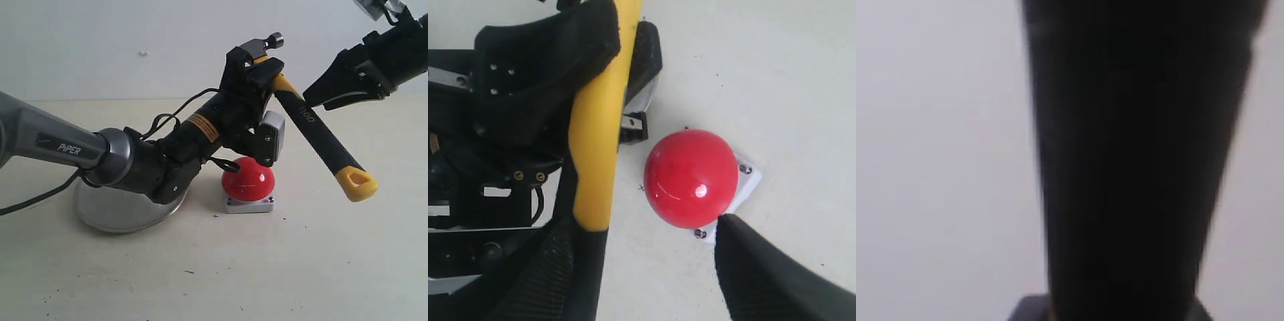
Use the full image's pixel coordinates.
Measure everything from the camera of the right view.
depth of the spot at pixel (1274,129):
0.420 meters
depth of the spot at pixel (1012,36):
0.458 meters
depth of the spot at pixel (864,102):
0.470 meters
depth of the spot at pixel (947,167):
0.451 meters
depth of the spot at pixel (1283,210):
0.401 meters
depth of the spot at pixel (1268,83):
0.433 meters
